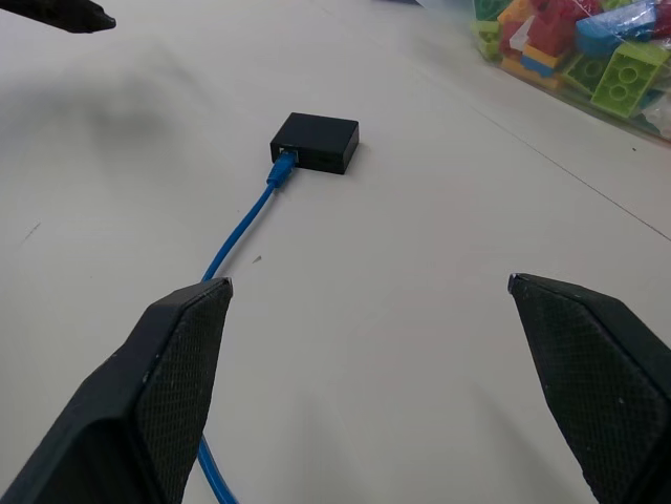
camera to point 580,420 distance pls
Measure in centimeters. 7.5 cm
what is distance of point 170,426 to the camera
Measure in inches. 2.6 in
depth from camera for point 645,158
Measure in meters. 0.306 m
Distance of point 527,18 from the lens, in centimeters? 36.9 cm
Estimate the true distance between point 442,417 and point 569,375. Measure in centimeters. 9.1 cm
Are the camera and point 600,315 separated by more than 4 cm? yes
